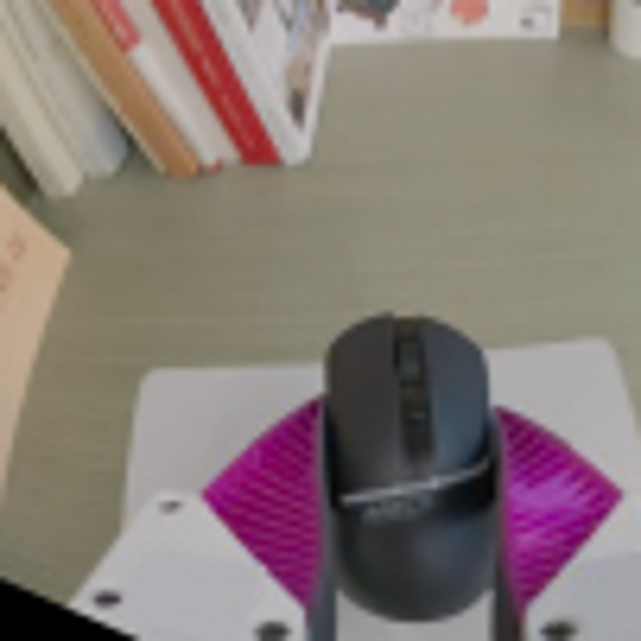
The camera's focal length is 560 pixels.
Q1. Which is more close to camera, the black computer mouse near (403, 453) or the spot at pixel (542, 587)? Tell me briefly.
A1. Closer: the spot at pixel (542, 587)

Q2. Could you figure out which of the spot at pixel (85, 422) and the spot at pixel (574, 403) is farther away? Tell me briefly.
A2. The spot at pixel (85, 422) is further.

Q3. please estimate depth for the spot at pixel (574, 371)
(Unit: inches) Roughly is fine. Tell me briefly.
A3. Maybe 10 in.

